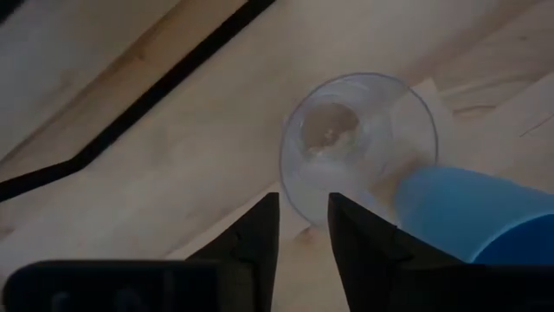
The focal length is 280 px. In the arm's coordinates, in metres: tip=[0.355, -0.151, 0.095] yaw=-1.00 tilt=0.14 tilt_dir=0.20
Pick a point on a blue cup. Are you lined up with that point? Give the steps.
Blue cup: pixel (481, 217)
Spot straight below the gripper: (286, 152)
Gap right in the image: about 0.084 m
Gap up in the image: about -0.012 m
Image right, in the arm's axes = (cos(yaw), sin(yaw)) = (cos(-1.00), sin(-1.00)) = (0.540, -0.841)
Image up, in the arm's axes = (-sin(yaw), cos(yaw)) = (0.841, 0.540)
Move = gap right * image right + gap up * image up = 0.084 * (0.540, -0.841) + (-0.012) * (0.841, 0.540) = (0.035, -0.077) m
Target = tip + move = (0.355, -0.151) + (0.035, -0.077) = (0.390, -0.228) m
Distance to move = sqrt(0.035^2 + (-0.077)^2) = 0.085 m
Lined up (within 0.02 m)? 0.085 >= 0.02, so no
